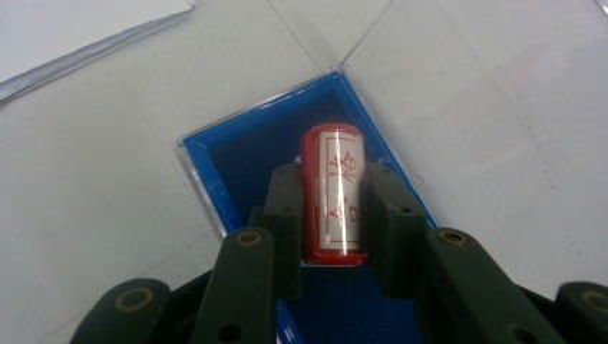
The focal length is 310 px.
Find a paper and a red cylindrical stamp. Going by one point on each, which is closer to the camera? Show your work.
Paper: pixel (58, 33), depth ≈ 15.1 cm
Red cylindrical stamp: pixel (331, 142), depth ≈ 9.7 cm
Compare the depths: 9.7 < 15.1
Closer to the camera: red cylindrical stamp
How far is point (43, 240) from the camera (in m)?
0.136
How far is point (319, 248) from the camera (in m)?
0.089
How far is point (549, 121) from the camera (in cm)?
18.0
